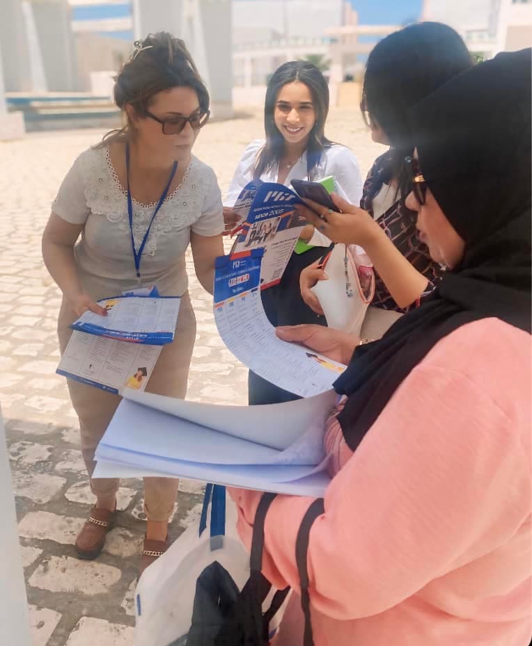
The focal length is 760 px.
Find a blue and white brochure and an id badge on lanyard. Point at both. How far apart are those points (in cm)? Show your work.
Blue and white brochure: pixel (134, 320), depth ≈ 198.6 cm
Id badge on lanyard: pixel (153, 217), depth ≈ 211.8 cm
Offset in the image plane ≈ 28.9 cm
Depth offset = 211.8 - 198.6 = 13.2 cm
Straight-line distance = √(offset in the image plane² + depth offset²) = √(28.9² + 13.2²) = 31.8 cm
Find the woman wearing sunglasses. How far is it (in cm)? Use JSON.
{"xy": [138, 245], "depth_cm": 212.5}
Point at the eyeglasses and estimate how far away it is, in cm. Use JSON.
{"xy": [181, 122], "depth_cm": 200.1}
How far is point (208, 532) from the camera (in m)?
1.628
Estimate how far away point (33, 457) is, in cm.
296.3
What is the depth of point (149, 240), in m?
2.128
